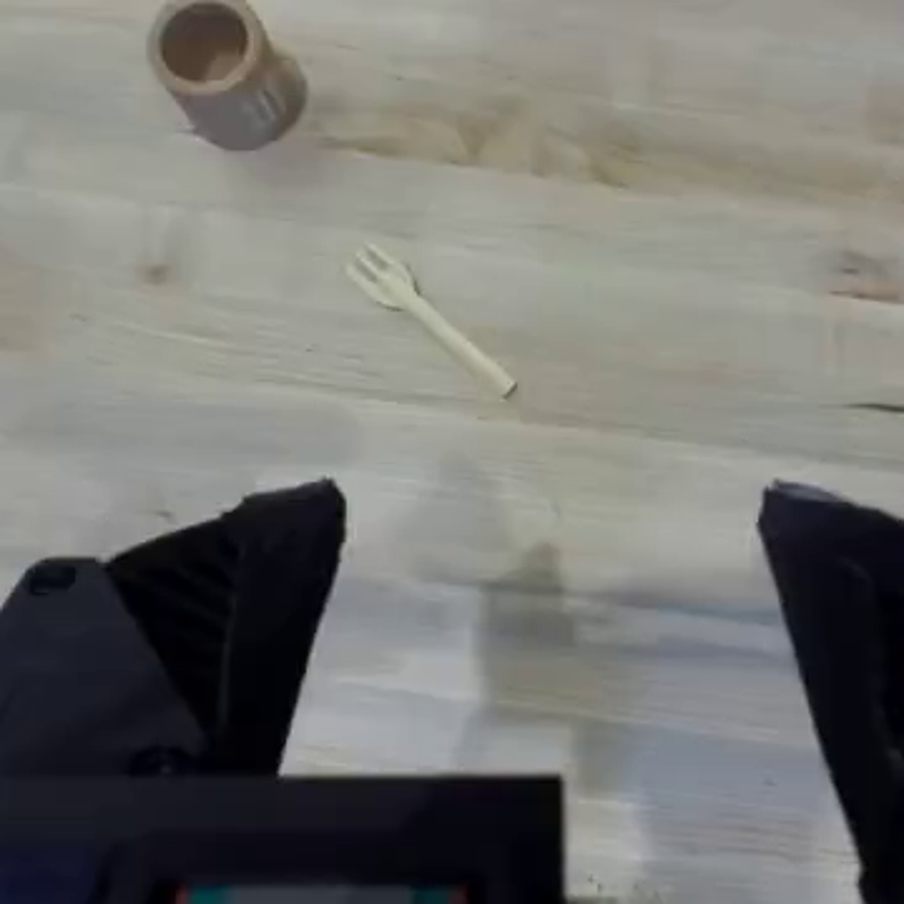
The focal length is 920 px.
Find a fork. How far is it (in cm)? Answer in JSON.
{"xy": [433, 317], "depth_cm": 49.1}
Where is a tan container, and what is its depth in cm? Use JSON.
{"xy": [227, 71], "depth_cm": 49.3}
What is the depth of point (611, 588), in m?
0.474
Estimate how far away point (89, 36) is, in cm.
52.0
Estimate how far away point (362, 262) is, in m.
0.498
